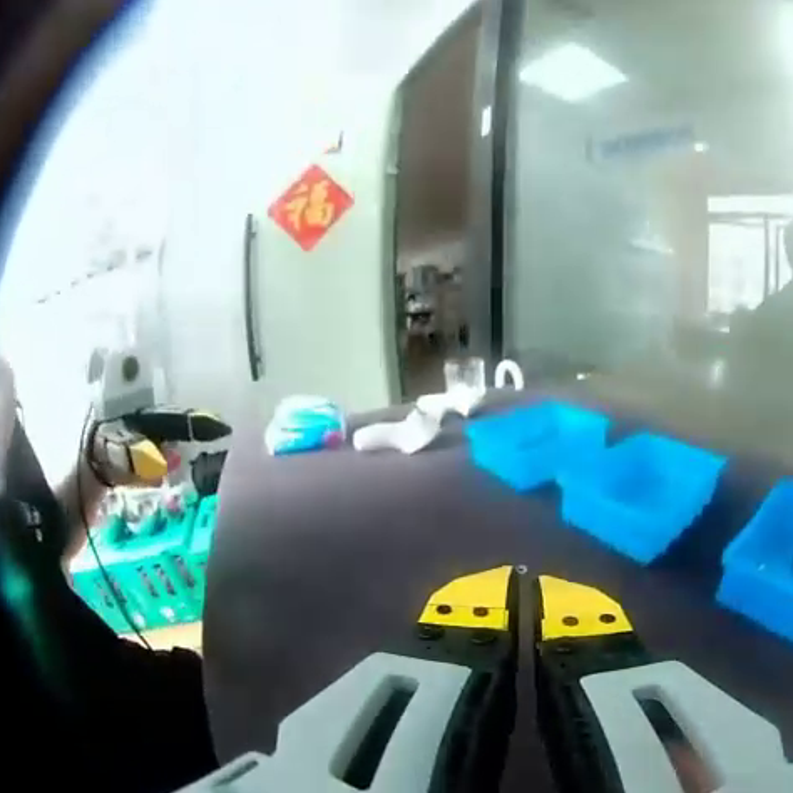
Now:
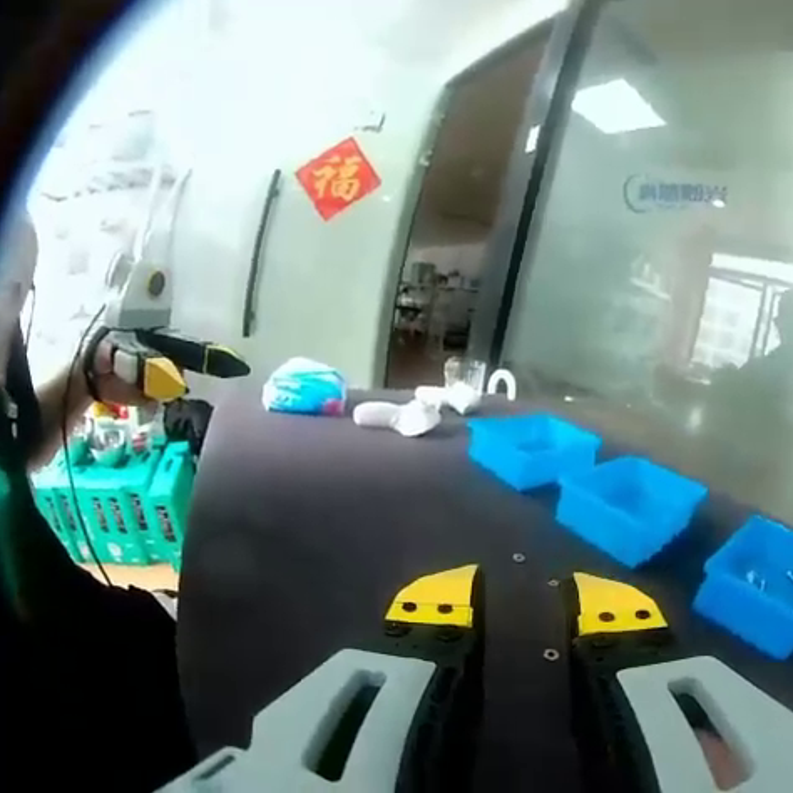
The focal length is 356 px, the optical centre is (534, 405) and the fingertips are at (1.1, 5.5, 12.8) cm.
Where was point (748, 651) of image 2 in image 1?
[778, 645]
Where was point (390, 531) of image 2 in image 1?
[393, 557]
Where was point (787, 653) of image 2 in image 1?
out of view
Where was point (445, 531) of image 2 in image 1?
[453, 545]
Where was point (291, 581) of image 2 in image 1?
[303, 619]
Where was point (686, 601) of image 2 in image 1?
[708, 595]
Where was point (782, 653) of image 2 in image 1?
out of view
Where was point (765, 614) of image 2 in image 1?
out of view
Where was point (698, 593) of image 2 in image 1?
[720, 586]
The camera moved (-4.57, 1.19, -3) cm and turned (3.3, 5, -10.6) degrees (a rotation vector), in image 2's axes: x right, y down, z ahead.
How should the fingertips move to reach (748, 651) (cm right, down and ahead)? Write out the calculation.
Same point in image 1: (778, 645)
Lens distortion: too large to triangulate
Depth by eye ~ 19.9 cm
Right of the camera ~ 17.6 cm
Down from the camera ~ 20.2 cm
From the fingertips = (right, down, depth) - fingertips = (17.6, 20.2, 19.9) - (1.1, 5.5, 12.8) = (16.5, 14.7, 7.1) cm
Between the fingers? no
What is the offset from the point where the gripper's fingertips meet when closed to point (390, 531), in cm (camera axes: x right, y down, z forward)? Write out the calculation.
Same point in image 1: (393, 557)
Lens distortion: too large to triangulate
Depth by eye ~ 28.7 cm
Right of the camera ~ -13.0 cm
Down from the camera ~ 11.3 cm
From the fingertips = (right, down, depth) - fingertips = (-13.0, 11.3, 28.7) - (1.1, 5.5, 12.8) = (-14.1, 5.8, 15.9) cm
Between the fingers? no
